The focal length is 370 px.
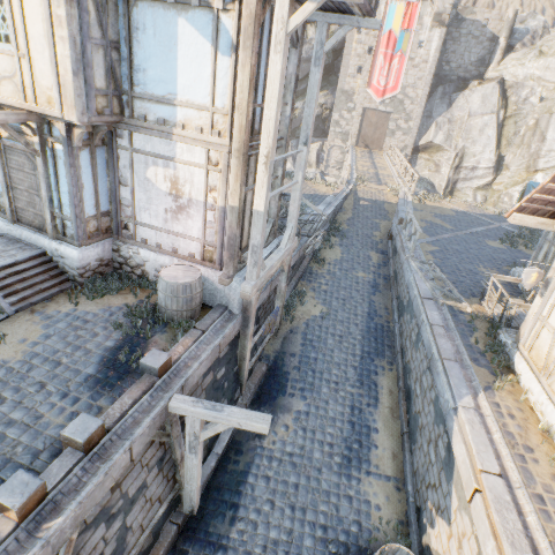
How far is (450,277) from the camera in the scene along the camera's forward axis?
13.0 m

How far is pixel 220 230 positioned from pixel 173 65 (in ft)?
11.6

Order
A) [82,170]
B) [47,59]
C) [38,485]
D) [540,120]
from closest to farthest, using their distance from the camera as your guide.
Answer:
[38,485]
[47,59]
[82,170]
[540,120]

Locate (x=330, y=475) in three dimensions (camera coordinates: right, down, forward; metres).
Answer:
(1.33, 4.91, 9.28)

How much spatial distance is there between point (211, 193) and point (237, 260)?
5.47 ft

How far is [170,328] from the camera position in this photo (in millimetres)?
8549

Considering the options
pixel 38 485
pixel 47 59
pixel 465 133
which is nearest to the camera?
pixel 38 485

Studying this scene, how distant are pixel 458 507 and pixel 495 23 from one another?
1741 inches

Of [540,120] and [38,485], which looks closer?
[38,485]

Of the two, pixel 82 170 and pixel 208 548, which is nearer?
pixel 208 548

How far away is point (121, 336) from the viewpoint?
8.12m

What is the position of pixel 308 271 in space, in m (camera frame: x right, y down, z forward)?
(1.36, -0.27, 15.79)

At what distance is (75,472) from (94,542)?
4.38ft

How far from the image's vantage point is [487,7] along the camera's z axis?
57386mm

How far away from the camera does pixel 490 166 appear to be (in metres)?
34.5

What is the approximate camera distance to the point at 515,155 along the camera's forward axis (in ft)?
110

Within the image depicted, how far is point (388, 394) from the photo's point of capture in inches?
446

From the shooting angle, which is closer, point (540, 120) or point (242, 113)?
point (242, 113)

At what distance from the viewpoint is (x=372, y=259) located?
17.0 m

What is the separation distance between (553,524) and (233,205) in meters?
7.86

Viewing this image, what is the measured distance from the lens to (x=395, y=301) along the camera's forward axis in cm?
1431

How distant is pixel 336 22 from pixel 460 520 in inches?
413

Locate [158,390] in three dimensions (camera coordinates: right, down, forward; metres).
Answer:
(-2.15, 2.04, 6.90)
